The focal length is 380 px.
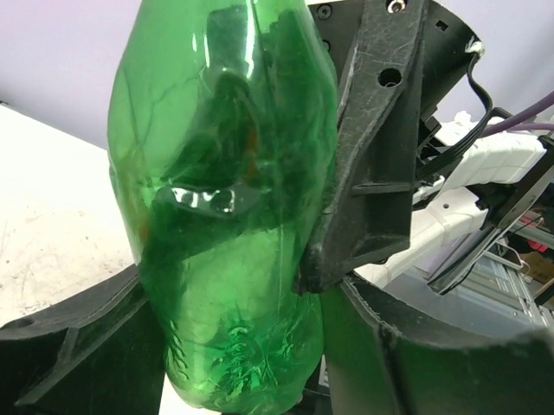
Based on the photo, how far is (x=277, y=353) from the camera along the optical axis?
0.10 m

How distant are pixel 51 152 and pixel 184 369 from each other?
0.71 metres

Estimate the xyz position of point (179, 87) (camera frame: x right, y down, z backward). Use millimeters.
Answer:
(-20, -24, -74)

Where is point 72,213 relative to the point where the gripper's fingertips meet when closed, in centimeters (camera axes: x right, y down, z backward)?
(-31.5, -1.0, -43.2)

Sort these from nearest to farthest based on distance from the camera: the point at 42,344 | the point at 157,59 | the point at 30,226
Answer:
the point at 42,344, the point at 157,59, the point at 30,226

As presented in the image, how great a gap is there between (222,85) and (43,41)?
0.81 m

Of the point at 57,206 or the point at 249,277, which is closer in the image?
the point at 249,277

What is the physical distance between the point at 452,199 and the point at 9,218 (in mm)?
614

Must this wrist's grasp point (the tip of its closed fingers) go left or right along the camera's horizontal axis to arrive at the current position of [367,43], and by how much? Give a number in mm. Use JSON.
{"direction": "right", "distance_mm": 45}

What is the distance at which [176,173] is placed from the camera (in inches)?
3.15

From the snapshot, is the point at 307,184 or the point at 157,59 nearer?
the point at 157,59

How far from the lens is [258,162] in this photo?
0.09 meters

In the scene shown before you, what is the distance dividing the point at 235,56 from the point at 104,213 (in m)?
0.60

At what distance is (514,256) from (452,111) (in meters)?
0.56

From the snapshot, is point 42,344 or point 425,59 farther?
point 425,59

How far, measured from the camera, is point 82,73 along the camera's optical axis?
71.3 centimetres

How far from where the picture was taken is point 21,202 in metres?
0.56

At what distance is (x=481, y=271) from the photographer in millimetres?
872

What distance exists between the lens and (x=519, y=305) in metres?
0.82

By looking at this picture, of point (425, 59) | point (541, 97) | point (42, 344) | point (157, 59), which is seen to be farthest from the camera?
point (541, 97)

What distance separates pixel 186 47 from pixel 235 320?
6.4 centimetres

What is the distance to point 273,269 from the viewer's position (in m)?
0.09

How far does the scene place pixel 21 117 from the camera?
722 mm

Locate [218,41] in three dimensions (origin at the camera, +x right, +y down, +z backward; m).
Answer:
(-0.011, -0.032, -0.073)

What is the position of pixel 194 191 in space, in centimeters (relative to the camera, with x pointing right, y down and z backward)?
(-1.8, -0.4, -8.2)

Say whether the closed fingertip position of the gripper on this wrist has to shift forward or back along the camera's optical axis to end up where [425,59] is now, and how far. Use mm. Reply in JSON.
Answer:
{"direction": "forward", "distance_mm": 64}

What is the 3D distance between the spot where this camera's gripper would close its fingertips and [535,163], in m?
0.41
